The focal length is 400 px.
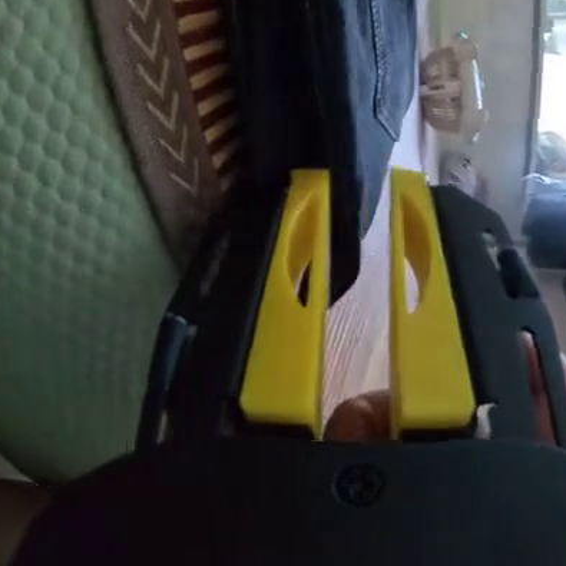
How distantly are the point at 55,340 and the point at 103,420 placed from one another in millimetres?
56

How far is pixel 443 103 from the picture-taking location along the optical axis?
1146 mm

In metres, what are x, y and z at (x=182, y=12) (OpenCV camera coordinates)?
(-0.052, -0.119, 0.154)

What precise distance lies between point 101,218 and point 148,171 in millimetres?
28

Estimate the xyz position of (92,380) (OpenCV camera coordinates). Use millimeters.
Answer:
(-90, 49, 185)

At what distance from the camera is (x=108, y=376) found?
7.38 inches

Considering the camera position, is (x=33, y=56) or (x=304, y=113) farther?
(x=304, y=113)

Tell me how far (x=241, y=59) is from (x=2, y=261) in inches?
6.01

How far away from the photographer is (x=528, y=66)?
1.955 m

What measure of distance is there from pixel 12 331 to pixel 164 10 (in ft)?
0.496

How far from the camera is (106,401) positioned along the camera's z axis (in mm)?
195

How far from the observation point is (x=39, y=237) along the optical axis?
142 mm

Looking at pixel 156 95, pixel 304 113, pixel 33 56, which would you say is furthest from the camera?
pixel 304 113

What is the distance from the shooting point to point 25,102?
11.7 cm

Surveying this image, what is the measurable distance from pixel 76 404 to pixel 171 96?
0.153 m

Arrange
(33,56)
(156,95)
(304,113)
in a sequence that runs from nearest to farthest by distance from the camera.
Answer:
(33,56) < (156,95) < (304,113)

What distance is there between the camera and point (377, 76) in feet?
0.930

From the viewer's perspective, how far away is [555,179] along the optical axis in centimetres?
236.5

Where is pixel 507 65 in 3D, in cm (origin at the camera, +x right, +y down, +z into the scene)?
(140.7, -132.9, 198.8)

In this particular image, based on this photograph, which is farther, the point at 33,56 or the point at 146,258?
the point at 146,258

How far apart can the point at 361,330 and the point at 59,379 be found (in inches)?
17.05

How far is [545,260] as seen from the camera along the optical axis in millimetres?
2372
